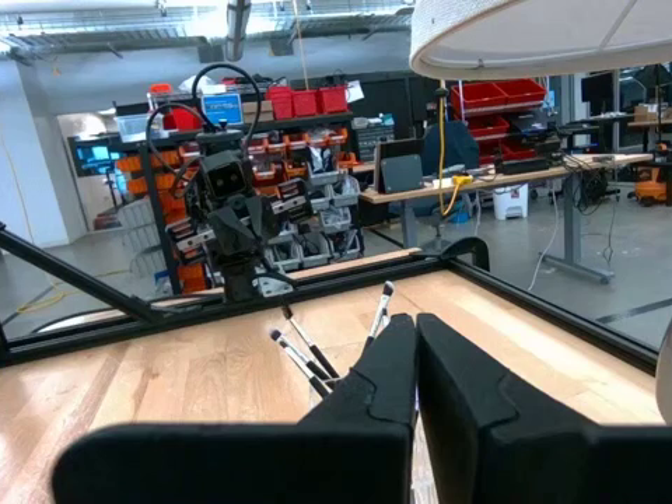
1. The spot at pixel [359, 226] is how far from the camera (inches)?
96.4 inches
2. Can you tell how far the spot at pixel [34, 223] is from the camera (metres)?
4.886 metres
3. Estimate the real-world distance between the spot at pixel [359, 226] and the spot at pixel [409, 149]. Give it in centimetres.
48.6 centimetres
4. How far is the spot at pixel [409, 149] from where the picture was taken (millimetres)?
2384 millimetres
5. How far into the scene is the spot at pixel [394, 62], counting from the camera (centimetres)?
519.3 centimetres
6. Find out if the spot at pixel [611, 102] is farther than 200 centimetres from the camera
Yes
